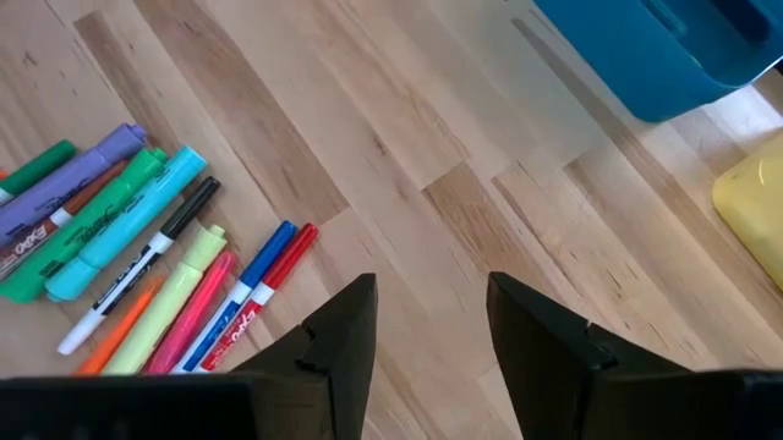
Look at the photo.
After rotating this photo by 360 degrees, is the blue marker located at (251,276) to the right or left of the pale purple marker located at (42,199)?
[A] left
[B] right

[B]

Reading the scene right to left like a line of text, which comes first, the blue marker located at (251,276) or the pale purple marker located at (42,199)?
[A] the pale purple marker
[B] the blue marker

[B]

